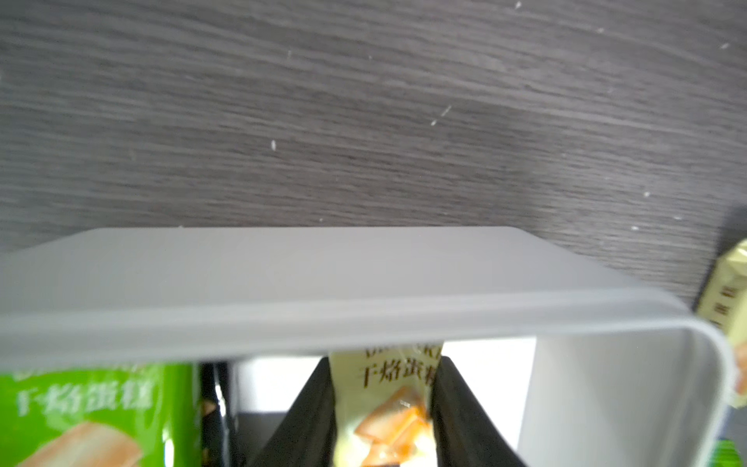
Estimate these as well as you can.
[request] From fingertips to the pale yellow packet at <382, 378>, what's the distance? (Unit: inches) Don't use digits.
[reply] One inch.
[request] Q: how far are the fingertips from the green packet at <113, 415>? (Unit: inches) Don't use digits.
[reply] Three inches.
